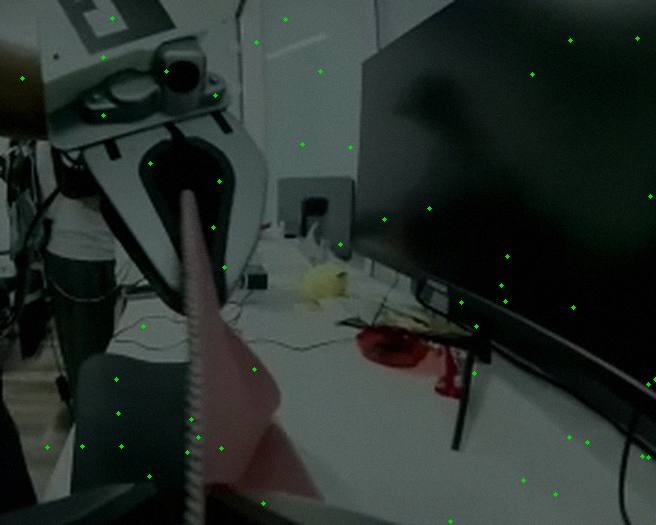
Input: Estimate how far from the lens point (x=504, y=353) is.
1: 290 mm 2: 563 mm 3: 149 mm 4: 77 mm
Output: 2
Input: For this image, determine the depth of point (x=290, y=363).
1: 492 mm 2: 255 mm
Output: 1
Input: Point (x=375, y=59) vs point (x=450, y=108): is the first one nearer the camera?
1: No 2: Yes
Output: 1
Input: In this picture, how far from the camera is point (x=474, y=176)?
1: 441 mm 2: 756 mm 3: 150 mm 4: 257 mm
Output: 1
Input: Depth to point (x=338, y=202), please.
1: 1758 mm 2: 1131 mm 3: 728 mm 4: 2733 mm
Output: 2
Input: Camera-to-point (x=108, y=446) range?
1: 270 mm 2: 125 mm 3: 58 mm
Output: 1
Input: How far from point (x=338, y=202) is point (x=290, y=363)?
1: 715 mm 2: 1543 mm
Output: 1
